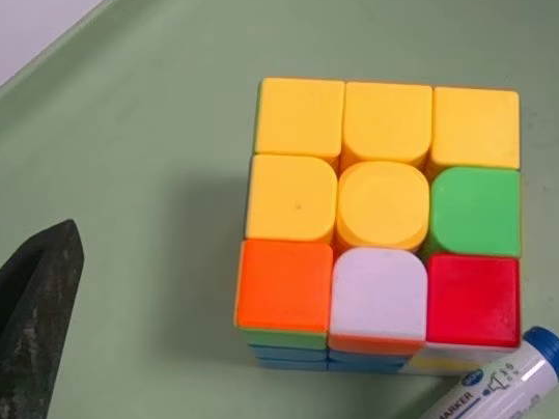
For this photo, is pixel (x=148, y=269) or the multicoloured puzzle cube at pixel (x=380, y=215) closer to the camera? the multicoloured puzzle cube at pixel (x=380, y=215)
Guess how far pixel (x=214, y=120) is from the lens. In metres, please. 0.21 metres
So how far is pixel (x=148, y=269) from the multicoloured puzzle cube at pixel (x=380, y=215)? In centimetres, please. 8 centimetres
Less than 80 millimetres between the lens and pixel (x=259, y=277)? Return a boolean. false
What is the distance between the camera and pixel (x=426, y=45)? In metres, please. 0.21 metres
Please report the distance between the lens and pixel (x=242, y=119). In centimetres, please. 21 centimetres
